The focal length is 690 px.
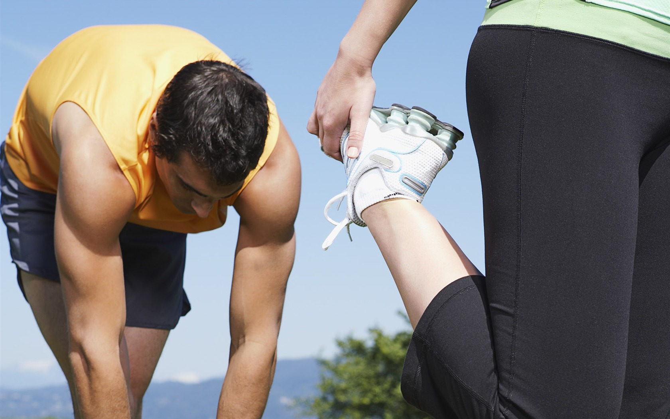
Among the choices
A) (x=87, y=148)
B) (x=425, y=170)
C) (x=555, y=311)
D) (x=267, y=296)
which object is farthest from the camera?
(x=267, y=296)

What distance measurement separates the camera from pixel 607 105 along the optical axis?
1.20 meters

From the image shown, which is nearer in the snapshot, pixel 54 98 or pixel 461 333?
pixel 461 333

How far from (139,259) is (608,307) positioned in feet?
7.37

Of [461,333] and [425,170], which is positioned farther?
[425,170]

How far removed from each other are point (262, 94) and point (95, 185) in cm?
63

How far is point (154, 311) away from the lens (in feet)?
9.89

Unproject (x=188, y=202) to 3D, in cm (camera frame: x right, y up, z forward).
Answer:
(-51, 3, 240)

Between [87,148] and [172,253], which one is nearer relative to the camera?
[87,148]

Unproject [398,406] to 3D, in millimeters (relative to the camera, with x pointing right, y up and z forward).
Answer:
(1350, -4213, 14703)

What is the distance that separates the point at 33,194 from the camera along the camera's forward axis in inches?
108

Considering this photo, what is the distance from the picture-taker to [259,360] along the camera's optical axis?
258 cm

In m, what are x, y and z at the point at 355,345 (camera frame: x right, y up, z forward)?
(0.46, -3.07, 15.52)

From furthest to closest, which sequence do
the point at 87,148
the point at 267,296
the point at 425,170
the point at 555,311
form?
the point at 267,296, the point at 87,148, the point at 425,170, the point at 555,311

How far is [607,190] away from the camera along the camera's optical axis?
3.90ft

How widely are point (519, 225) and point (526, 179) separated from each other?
3.2 inches

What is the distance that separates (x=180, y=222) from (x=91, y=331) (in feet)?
1.77

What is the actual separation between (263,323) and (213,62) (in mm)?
985

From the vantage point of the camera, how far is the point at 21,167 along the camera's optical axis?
272 centimetres

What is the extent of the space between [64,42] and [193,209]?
0.86 meters

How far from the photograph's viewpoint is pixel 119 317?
7.74 feet

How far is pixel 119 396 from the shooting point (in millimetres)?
2311

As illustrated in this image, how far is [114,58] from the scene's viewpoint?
7.74 feet
